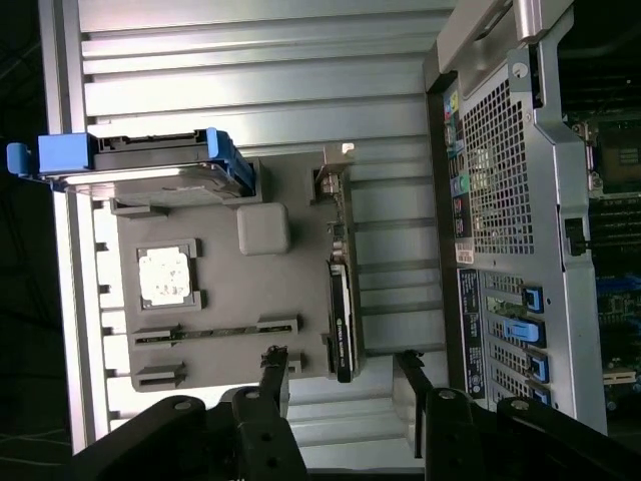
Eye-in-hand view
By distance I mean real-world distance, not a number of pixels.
line length the spot at pixel (23, 232) to the spot at pixel (637, 288) - 147 cm
the spot at pixel (23, 232) z distance from camera - 120 cm
measured depth of the spot at pixel (541, 66) - 22 cm
farthest of the spot at pixel (34, 241) and the spot at pixel (565, 243) - the spot at pixel (34, 241)
the spot at pixel (34, 241) / the spot at pixel (584, 108) distance - 141 cm
the spot at pixel (434, 308) depth - 37 cm
